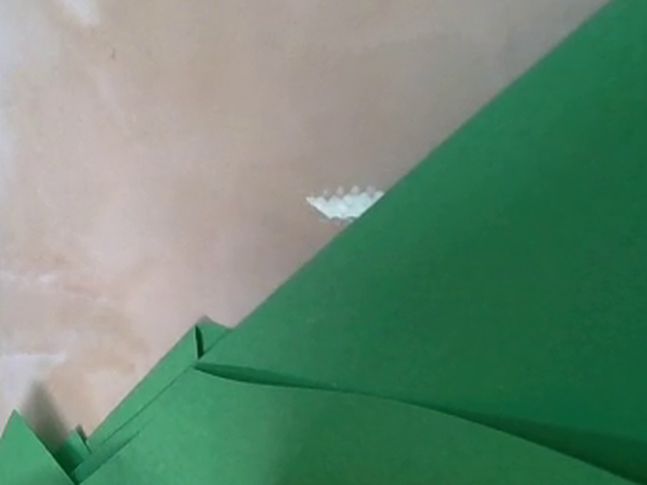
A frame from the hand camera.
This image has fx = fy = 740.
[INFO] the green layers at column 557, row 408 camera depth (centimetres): 6.8
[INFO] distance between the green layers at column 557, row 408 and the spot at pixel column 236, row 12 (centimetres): 5.3
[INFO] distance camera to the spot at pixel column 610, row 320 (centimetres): 6.4
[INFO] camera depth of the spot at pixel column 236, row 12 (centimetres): 8.3
